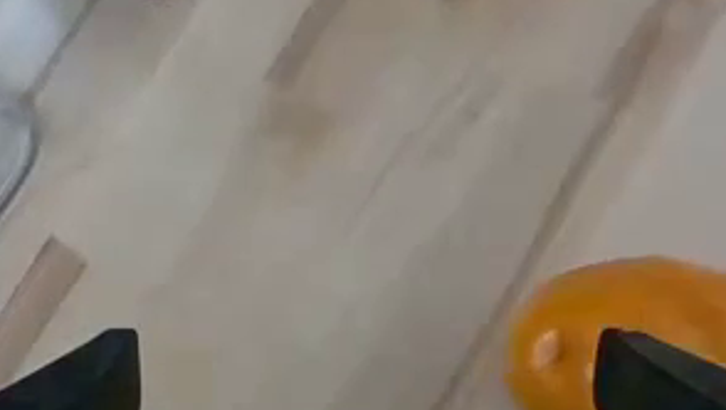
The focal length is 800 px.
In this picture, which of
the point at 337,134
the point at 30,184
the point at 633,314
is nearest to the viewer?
the point at 633,314

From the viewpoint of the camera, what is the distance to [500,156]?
0.28m

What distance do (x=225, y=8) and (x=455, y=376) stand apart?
16.9 centimetres

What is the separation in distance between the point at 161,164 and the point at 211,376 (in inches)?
3.36

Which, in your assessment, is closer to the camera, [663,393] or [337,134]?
[663,393]

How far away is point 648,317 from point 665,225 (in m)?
0.06

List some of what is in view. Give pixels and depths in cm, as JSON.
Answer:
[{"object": "orange", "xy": [667, 309], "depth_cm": 20.4}]

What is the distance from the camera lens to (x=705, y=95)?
0.27 m

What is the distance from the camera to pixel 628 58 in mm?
274

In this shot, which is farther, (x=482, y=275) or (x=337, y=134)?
(x=337, y=134)

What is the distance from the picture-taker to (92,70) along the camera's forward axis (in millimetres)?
327

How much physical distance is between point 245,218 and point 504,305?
3.86 inches

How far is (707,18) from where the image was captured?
27.1cm

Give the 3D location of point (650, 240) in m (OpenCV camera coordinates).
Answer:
(0.089, 0.011, 0.257)

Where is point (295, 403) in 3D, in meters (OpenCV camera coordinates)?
(-0.024, 0.068, 0.271)

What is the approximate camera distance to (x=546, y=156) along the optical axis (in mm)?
272

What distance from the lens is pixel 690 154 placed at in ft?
0.86

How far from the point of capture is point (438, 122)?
28.4 cm
